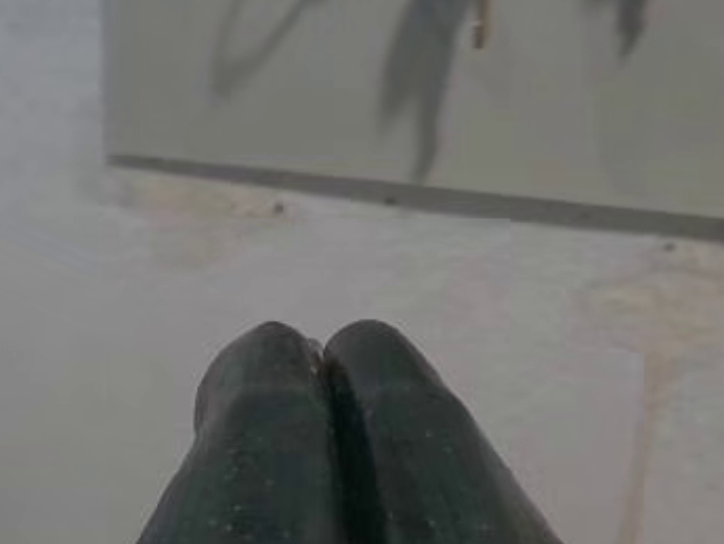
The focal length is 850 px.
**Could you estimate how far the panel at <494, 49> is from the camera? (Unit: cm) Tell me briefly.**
Maybe 35.0 centimeters.

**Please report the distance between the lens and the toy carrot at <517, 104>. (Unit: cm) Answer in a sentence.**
I'd need a view that shows the toy carrot, and this one doesn't.

